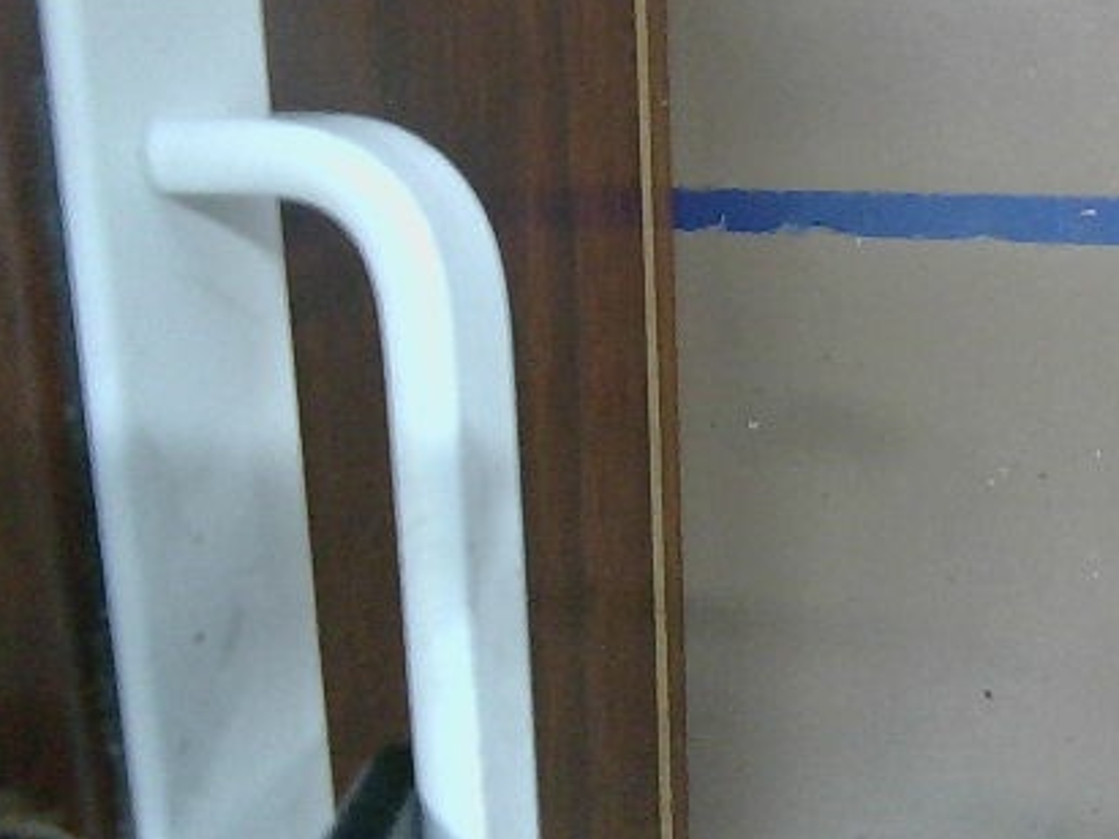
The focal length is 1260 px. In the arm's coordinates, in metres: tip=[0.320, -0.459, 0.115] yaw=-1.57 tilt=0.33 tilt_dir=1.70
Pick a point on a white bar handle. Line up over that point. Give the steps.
White bar handle: pixel (450, 458)
Where the gripper would land: (972, 497)
Gap right in the image ≈ -0.025 m
Gap up in the image ≈ 0.049 m
Image right, in the arm's axes = (cos(yaw), sin(yaw)) = (cos(-1.57), sin(-1.57)) = (0.001, -1.000)
Image up, in the arm's axes = (-sin(yaw), cos(yaw)) = (1.000, 0.001)
Move = gap right · image right + gap up · image up = -0.025 · (0.001, -1.000) + 0.049 · (1.000, 0.001) = (0.049, 0.025) m
Goal = tip + move = (0.320, -0.459) + (0.049, 0.025) = (0.369, -0.434) m
Distance to move = √(0.049² + 0.025²) = 0.055 m
Lined up already (within 0.02 m)? 0.055 ≥ 0.02, so no
